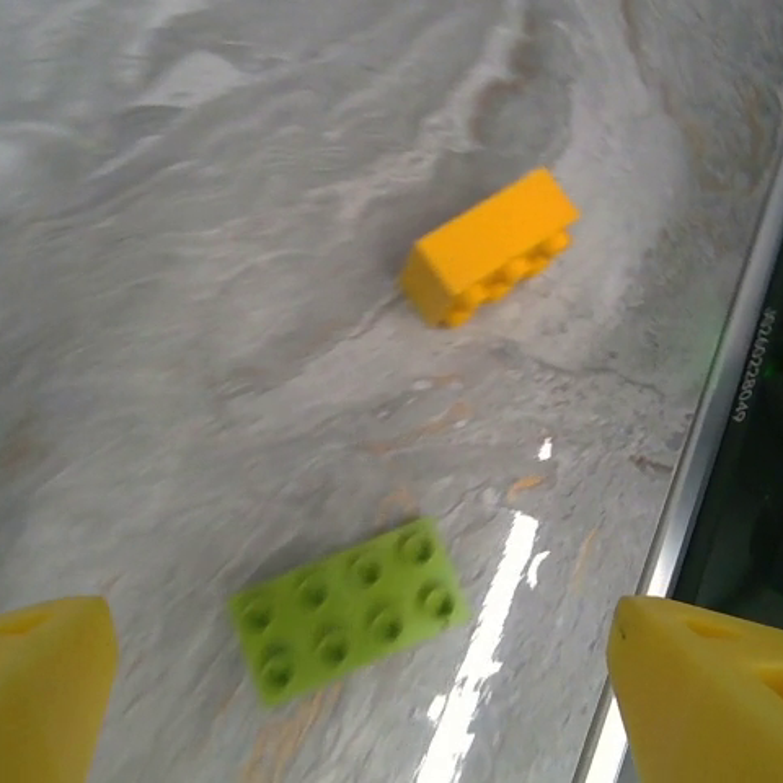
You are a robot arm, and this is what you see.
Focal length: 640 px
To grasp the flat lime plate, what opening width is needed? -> ~31 mm
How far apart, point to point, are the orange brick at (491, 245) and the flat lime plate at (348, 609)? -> ~110 mm
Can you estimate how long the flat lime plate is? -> ~63 mm
